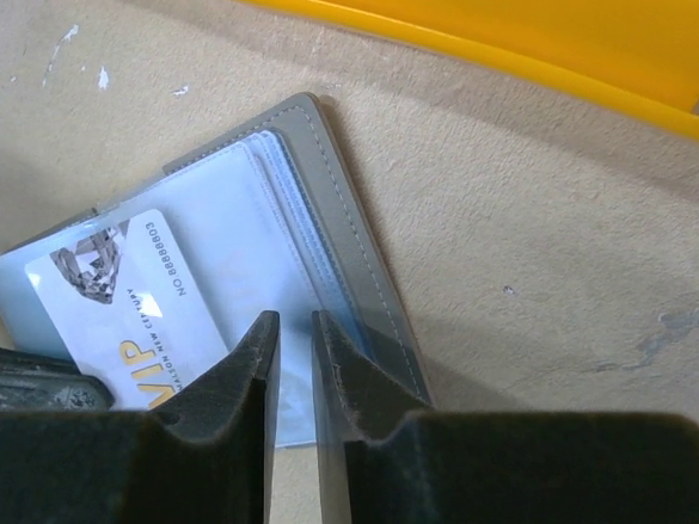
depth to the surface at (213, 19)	15 cm
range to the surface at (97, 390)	17 cm
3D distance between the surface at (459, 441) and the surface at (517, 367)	11 cm
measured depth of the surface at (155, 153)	17 cm
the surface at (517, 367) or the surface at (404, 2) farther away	The surface at (517, 367)
